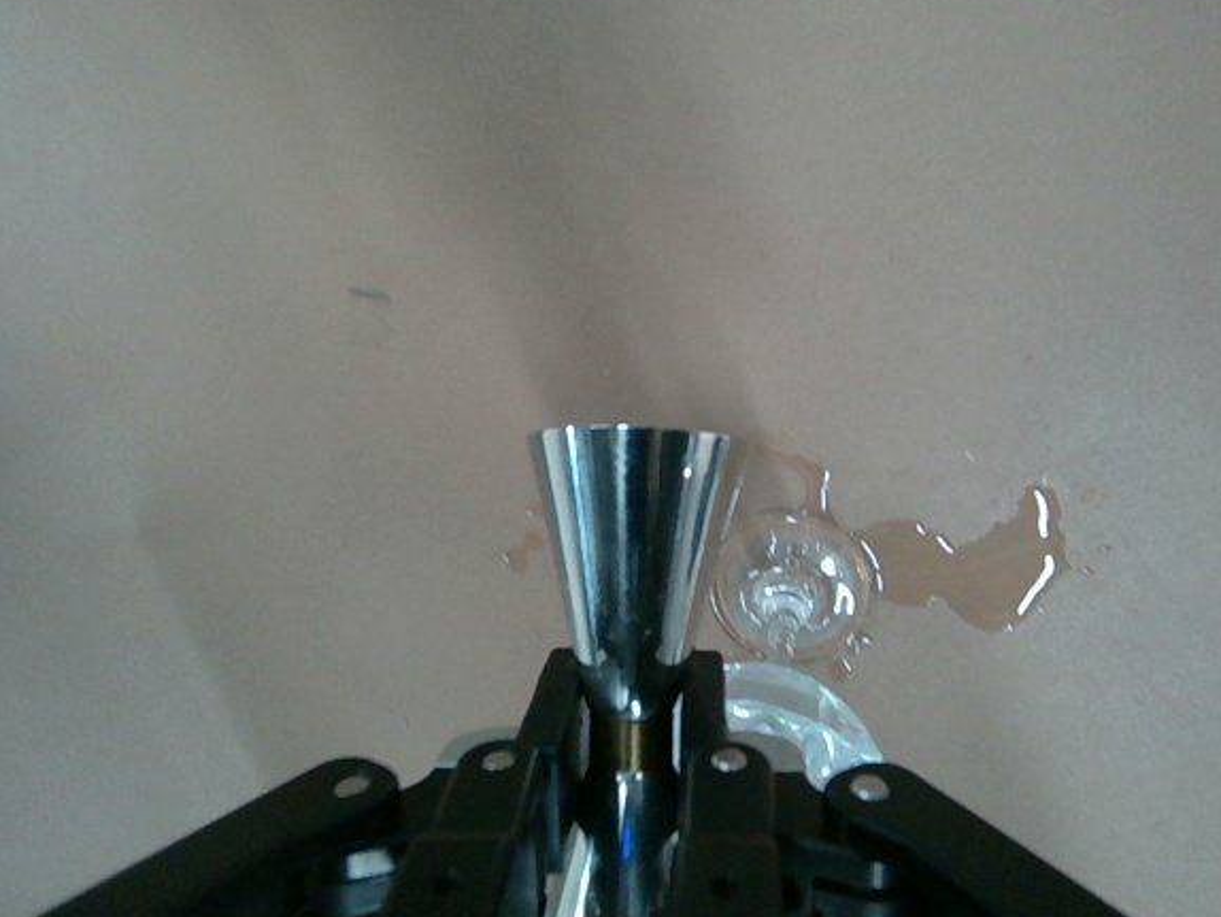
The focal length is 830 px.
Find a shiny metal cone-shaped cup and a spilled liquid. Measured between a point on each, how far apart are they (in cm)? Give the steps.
Shiny metal cone-shaped cup: at (634, 539), depth ≈ 13.5 cm
Spilled liquid: at (981, 573), depth ≈ 33.2 cm
Gap in the image plane ≈ 13.5 cm
Depth gap = 33.2 - 13.5 = 19.7 cm
Straight-line distance = √(gap in the image plane² + depth gap²) = √(13.5² + 19.7²) = 23.9 cm
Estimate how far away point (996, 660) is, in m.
0.34
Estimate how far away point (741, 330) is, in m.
0.33
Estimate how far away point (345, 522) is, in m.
0.39
